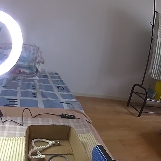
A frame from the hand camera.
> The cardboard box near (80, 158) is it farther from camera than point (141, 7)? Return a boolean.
false
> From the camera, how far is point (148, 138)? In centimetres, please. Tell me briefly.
The depth of point (148, 138) is 127 centimeters.
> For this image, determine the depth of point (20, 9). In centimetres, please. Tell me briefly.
From where the picture was taken, point (20, 9) is about 145 centimeters away.
